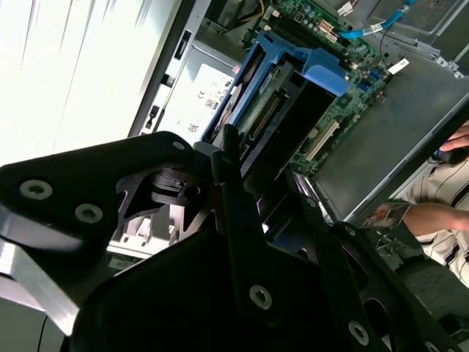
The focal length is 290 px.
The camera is 44.0 cm above the table.
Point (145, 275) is 39.9 cm above the table.
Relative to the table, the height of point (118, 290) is 40.3 cm.
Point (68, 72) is 0.0 cm above the table.
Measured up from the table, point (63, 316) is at 40.4 cm.
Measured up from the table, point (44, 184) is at 38.1 cm.
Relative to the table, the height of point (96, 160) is 36.7 cm.
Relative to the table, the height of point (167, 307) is 40.6 cm.
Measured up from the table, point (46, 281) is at 39.9 cm.
